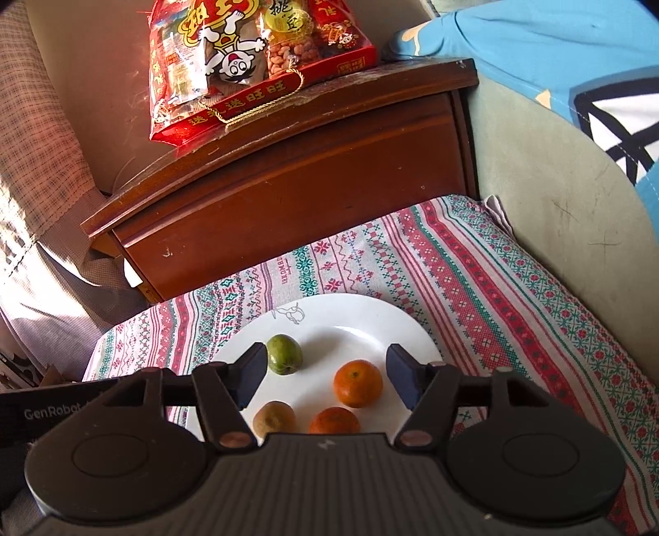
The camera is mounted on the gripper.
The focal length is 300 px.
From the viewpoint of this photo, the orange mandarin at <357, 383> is 19cm away.
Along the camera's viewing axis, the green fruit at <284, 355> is 22cm out.
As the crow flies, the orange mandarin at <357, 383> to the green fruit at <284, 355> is 6cm.
